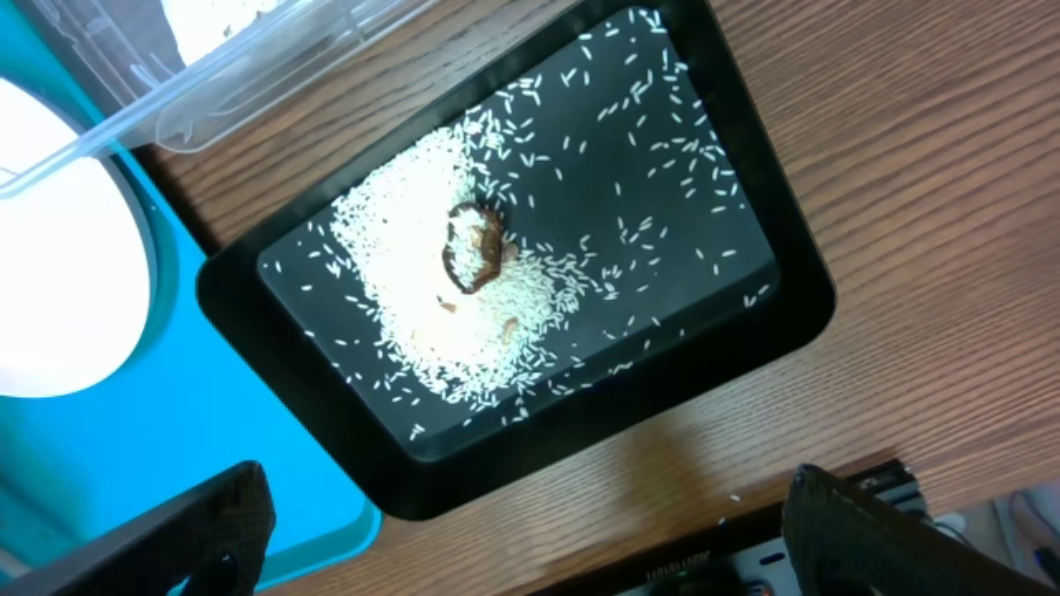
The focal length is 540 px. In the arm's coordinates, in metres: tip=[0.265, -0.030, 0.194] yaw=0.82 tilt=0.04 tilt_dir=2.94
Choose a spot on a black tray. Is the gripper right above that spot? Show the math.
Black tray: pixel (716, 338)
Going straight down, the gripper lands at: (535, 214)
Offset right in the image ≈ 0.100 m
Offset up in the image ≈ -0.066 m
Image right, in the arm's axes = (cos(yaw), sin(yaw)) = (cos(0.82), sin(0.82)) = (0.682, 0.731)
Image up, in the arm's axes = (-sin(yaw), cos(yaw)) = (-0.731, 0.682)
Move = offset right · image right + offset up · image up = 0.100 · (0.682, 0.731) + (-0.066) · (-0.731, 0.682) = (0.116, 0.028) m
Target = tip + move = (0.265, -0.030) + (0.116, 0.028) = (0.381, -0.002) m
Length of the move = √(0.116² + 0.028²) = 0.119 m
Lined up (within 0.02 m)? 0.119 ≥ 0.02, so no
